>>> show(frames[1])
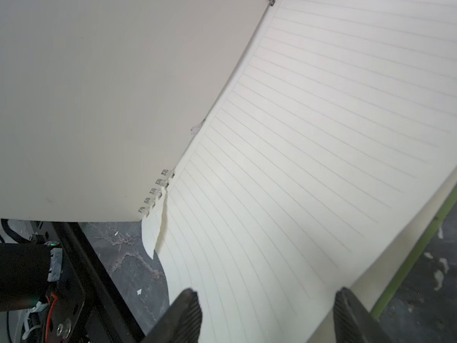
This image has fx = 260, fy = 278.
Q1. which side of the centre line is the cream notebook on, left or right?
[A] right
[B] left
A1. [B]

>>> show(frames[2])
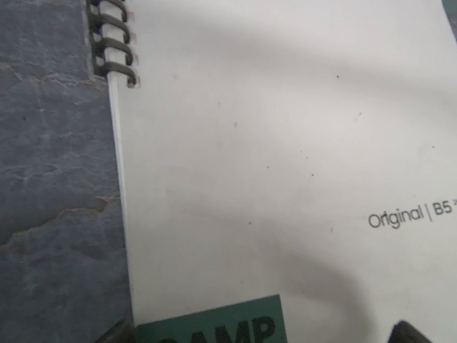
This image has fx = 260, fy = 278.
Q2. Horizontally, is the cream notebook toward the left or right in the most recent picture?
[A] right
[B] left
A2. [A]

